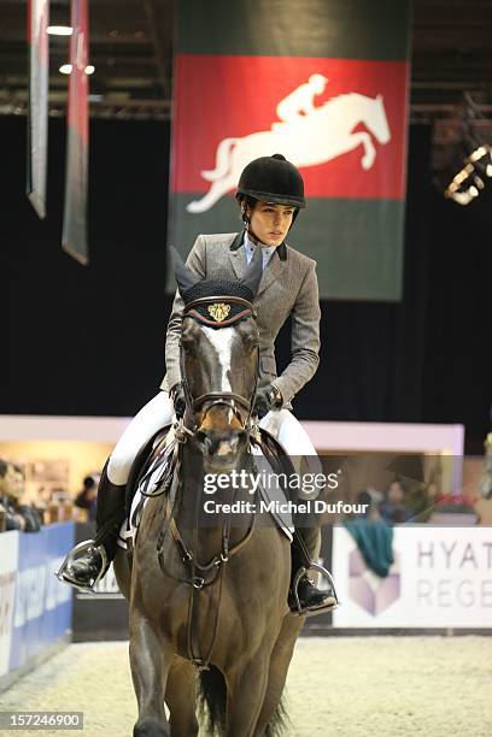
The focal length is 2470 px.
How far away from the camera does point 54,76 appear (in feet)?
96.2

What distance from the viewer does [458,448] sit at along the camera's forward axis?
26375 millimetres

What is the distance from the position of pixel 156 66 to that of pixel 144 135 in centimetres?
86

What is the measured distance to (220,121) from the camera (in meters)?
15.4

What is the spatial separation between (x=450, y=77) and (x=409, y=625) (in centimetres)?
1964

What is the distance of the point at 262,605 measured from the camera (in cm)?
780

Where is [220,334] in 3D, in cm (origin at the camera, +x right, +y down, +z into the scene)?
(-7, -9, 682)

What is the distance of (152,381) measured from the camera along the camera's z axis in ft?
102

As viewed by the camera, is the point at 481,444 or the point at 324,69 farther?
the point at 481,444

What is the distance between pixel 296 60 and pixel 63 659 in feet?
15.3

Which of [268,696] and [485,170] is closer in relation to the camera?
[268,696]

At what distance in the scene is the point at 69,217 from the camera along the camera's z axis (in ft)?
47.9

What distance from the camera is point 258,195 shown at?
28.5 feet

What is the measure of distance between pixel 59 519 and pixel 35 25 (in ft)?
37.3

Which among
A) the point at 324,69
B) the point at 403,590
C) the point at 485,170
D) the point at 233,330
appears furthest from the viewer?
the point at 485,170

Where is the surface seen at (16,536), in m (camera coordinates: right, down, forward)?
(-1.33, 0.97, 14.27)

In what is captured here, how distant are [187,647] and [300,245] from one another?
24.4 ft

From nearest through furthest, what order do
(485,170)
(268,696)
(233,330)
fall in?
(233,330) < (268,696) < (485,170)

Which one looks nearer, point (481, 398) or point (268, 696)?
point (268, 696)

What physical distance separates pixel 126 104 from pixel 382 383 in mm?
4757

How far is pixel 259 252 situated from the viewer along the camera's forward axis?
25.1 feet

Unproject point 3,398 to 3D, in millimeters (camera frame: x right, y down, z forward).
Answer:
(-3080, 374, 31281)

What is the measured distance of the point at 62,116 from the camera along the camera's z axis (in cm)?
3072
